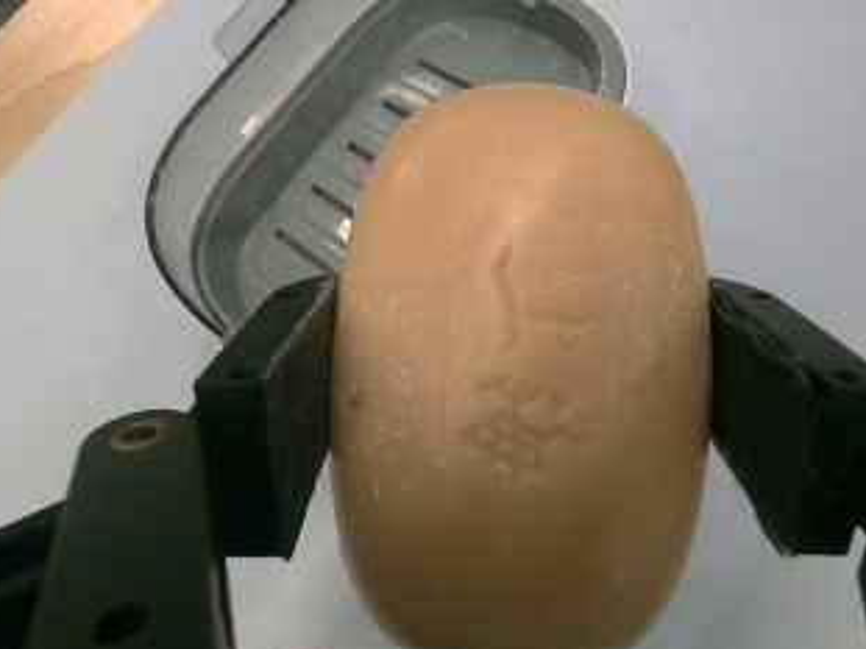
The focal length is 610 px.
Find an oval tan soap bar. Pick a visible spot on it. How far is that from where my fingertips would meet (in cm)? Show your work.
Where the fingertips would meet: at (505, 308), depth ≈ 10.8 cm
Oval tan soap bar: at (522, 355), depth ≈ 7.6 cm
Ahead = object depth − fingertip depth = 7.6 − 10.8 = -3.2 cm
Right of the fingertips ≈ 0.1 cm
Down from the fingertips ≈ 0.7 cm
Distance = √(ahead² + right² + down²) = √((-3.2)² + 0.1² + 0.7²) = 3.3 cm
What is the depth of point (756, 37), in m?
0.21
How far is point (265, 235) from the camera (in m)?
0.17
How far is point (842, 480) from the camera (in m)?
0.07
